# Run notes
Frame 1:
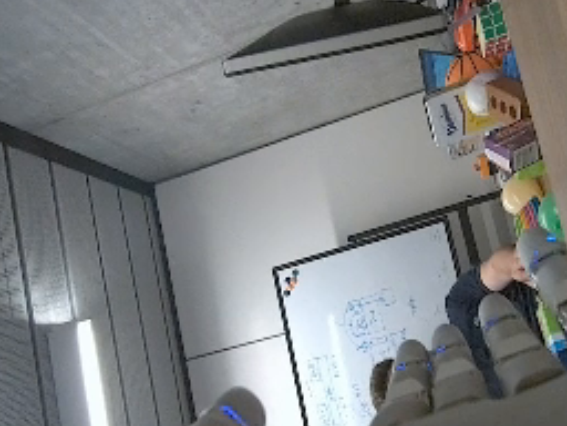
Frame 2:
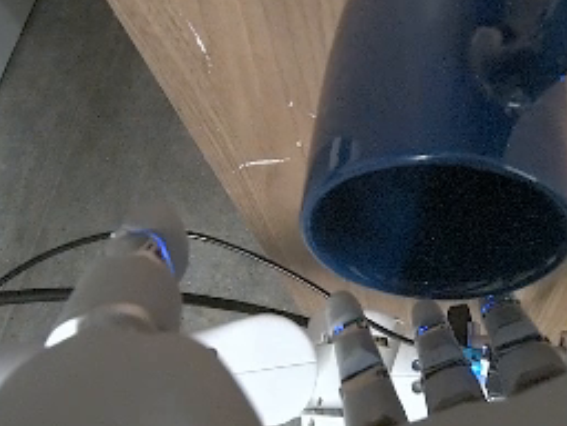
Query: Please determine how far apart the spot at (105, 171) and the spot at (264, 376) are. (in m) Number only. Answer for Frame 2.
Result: 1.02
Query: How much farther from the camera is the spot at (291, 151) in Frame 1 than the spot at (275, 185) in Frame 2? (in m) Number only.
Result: 1.94
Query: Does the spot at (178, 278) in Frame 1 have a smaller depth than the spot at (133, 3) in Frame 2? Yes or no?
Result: No.
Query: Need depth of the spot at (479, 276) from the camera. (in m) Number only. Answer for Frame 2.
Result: 0.16
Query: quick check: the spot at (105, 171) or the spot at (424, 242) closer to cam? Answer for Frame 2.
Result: spot at (424, 242)
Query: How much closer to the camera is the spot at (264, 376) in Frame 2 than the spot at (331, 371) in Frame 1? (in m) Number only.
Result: 1.52
